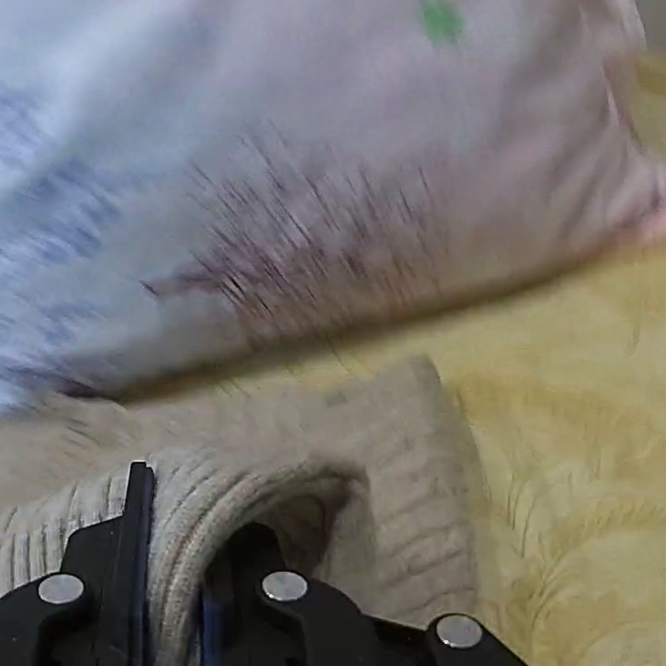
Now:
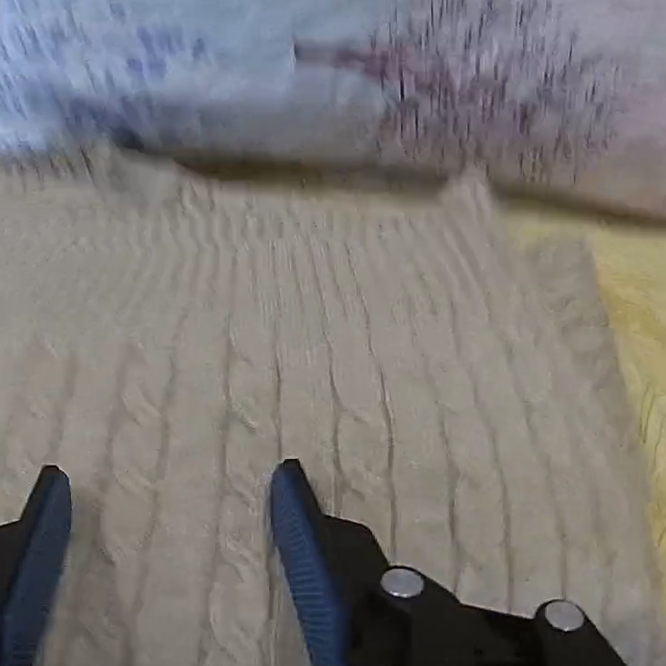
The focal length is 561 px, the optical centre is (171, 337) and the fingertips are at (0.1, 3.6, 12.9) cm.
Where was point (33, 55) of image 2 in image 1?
out of view
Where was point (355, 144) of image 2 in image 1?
[234, 338]
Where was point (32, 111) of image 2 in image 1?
[2, 380]
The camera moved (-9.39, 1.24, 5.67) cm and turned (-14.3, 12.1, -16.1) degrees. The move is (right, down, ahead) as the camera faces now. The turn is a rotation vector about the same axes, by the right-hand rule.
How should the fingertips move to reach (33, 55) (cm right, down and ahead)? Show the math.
Same point in image 1: out of view, so can't triangulate
Depth by eye ≈ 21.2 cm
Right of the camera ≈ -5.9 cm
Down from the camera ≈ -12.0 cm
From the fingertips = (right, down, depth) − fingertips = (-5.9, -12.0, 21.2) − (0.1, 3.6, 12.9) = (-6.0, -15.6, 8.3) cm
Between the fingers? no
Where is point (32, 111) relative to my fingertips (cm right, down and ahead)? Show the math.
Same point in image 1: (2, 380)
Lens distortion: large, but it mostly cancels out here
Corrected for the turn = (2, 380) rotated by (14.3, -12.1, 16.1) degrees = (-128, 165)
Disparity in x = -128 − 32 = -160 px
Pixels from centre = -128 − 171 = -299 px
Depth = (focal length × move right − pixels from centre × move ahead) ÷ disparity = (561 × (-9.39) − (-299) × 5.67) ÷ (-160) = (-5267.79 − (-1695.33)) ÷ (-160) = -3572.46 ÷ (-160) = 22.3 cm
Right of the camera ≈ -6.0 cm
Down from the camera ≈ -9.8 cm
From the fingertips = (right, down, depth) − fingertips = (-6.0, -9.8, 22.3) − (0.1, 3.6, 12.9) = (-6.1, -13.4, 9.4) cm
Between the fingers? no
